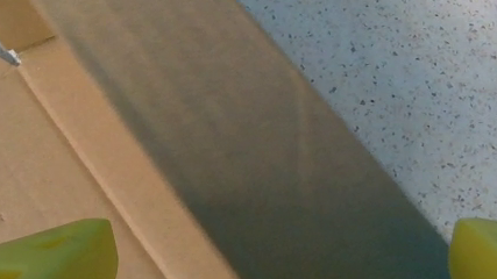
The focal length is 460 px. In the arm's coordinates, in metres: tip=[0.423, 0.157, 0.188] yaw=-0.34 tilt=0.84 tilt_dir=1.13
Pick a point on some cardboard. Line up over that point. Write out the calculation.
Cardboard: pixel (150, 113)
Where the gripper would land: (278, 241)
Error right in the image ≈ -0.030 m
Error up in the image ≈ 0.029 m
Image right, in the arm's axes = (cos(yaw), sin(yaw)) = (cos(-0.34), sin(-0.34)) = (0.943, -0.333)
Image up, in the arm's axes = (-sin(yaw), cos(yaw)) = (0.333, 0.943)
Move = error right × image right + error up × image up = -0.030 × (0.943, -0.333) + 0.029 × (0.333, 0.943) = (-0.019, 0.037) m
Target = tip + move = (0.423, 0.157) + (-0.019, 0.037) = (0.404, 0.194) m
Length of the move = √((-0.019)² + 0.037²) = 0.042 m
Lined up before moving (within 0.02 m)? 0.042 ≥ 0.02, so no
